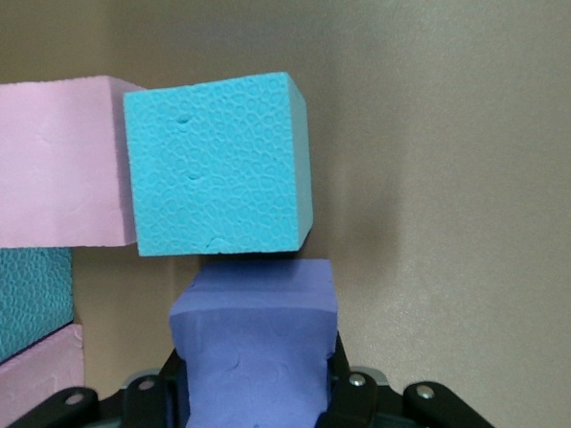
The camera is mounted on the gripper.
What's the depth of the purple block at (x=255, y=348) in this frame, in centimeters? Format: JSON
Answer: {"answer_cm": 12.6}
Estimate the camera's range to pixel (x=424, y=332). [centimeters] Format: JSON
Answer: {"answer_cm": 18.2}
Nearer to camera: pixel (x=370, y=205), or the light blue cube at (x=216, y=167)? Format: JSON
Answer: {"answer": "light blue cube at (x=216, y=167)"}
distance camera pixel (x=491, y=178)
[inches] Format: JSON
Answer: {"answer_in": 6.7}
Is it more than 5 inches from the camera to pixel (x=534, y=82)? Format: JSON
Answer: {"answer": true}
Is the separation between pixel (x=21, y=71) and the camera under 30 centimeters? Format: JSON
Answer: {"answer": true}
